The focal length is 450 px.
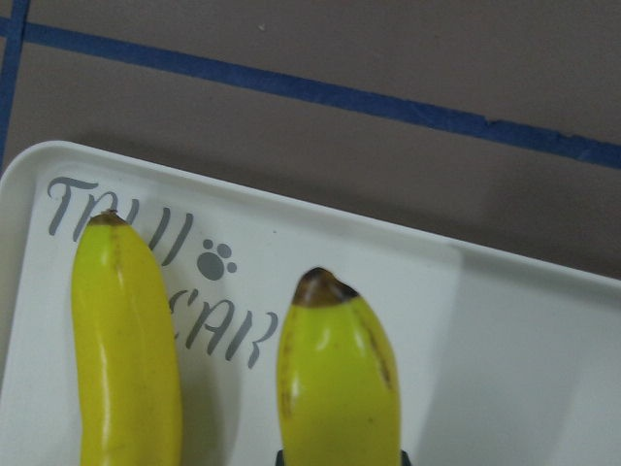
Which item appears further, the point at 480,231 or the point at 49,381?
the point at 49,381

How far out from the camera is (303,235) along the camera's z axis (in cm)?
20.7

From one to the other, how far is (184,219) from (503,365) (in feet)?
0.522

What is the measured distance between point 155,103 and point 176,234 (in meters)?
0.064

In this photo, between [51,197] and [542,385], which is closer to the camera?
[542,385]

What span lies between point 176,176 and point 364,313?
12.8 cm

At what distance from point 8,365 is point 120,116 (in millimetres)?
142

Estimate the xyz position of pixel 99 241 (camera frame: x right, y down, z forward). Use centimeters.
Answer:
(-9.0, 0.2, 19.1)

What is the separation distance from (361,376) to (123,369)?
0.382 feet

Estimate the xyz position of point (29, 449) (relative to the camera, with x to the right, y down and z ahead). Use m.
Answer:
(-0.147, 0.112, 0.234)

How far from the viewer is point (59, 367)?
9.05 inches

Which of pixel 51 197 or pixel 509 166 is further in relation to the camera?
pixel 51 197

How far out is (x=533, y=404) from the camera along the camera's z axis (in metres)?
0.196

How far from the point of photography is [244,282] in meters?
0.213

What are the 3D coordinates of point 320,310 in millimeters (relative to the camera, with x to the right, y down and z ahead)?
(2, 19, 115)

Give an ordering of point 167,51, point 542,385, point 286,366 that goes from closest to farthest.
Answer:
point 286,366 → point 542,385 → point 167,51

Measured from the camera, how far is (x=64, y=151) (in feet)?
0.713

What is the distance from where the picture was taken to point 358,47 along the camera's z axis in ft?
0.666

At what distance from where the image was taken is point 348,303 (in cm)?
11.5

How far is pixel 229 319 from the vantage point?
21.5 centimetres

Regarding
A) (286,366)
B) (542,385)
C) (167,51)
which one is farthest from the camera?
(167,51)

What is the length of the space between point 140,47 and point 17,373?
0.584ft

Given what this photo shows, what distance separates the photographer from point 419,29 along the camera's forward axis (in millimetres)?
199
